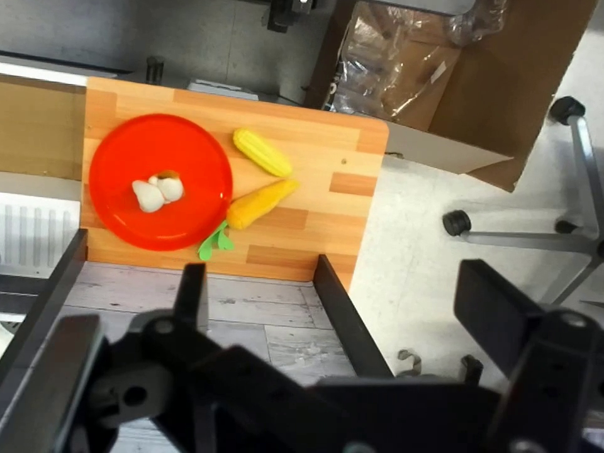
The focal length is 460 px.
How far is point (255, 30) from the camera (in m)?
1.122
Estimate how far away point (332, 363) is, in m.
0.526
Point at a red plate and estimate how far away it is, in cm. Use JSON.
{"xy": [156, 143], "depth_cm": 59.2}
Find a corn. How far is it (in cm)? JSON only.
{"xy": [254, 146], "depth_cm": 57.7}
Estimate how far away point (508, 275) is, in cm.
132.1
